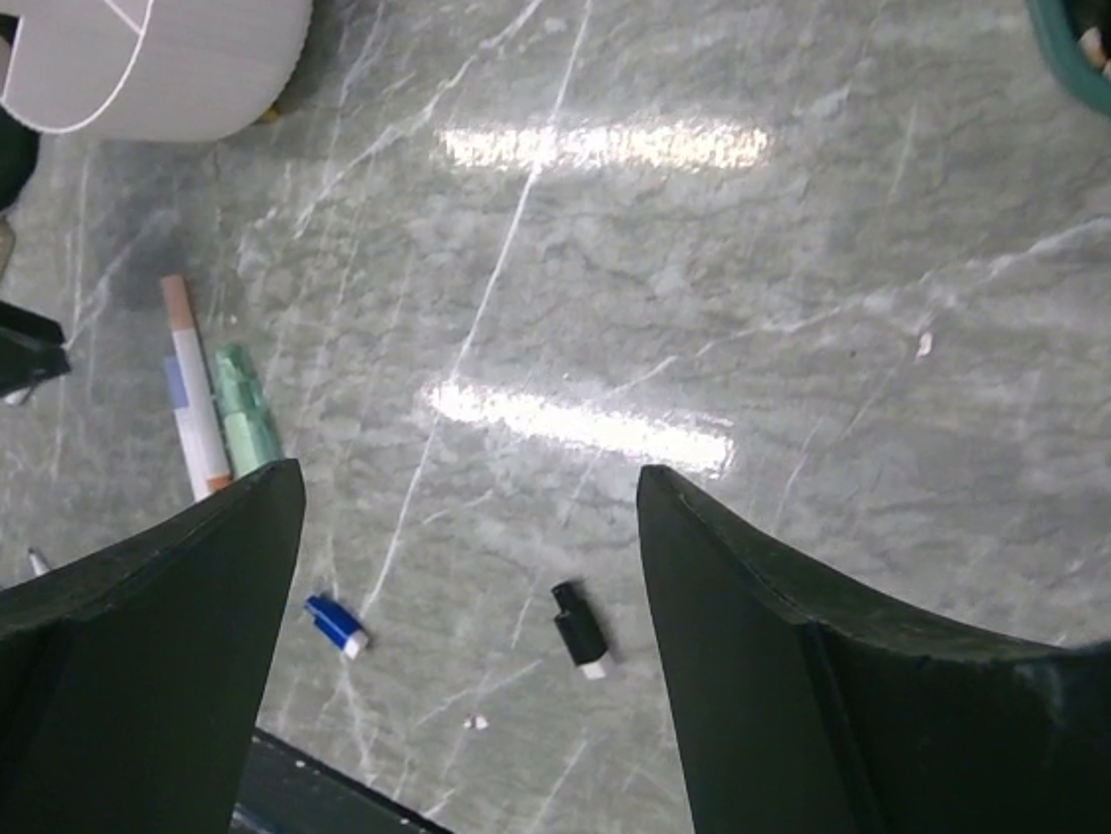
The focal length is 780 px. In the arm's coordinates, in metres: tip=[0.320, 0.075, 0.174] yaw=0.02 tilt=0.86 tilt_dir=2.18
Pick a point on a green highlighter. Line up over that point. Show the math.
Green highlighter: at (244, 408)
Going straight down, the gripper lands at: (727, 362)
Error right in the image: about -0.251 m
Error up in the image: about -0.044 m
Image right, in the arm's axes = (cos(yaw), sin(yaw)) = (cos(0.02), sin(0.02)) = (1.000, 0.020)
Image up, in the arm's axes = (-sin(yaw), cos(yaw)) = (-0.020, 1.000)
Move = error right * image right + error up * image up = -0.251 * (1.000, 0.020) + (-0.044) * (-0.020, 1.000) = (-0.250, -0.049) m
Goal = tip + move = (0.320, 0.075) + (-0.250, -0.049) = (0.070, 0.026) m
Length of the move = sqrt((-0.250)^2 + (-0.049)^2) = 0.255 m
Lined up before the move (within 0.02 m)? 0.255 >= 0.02, so no
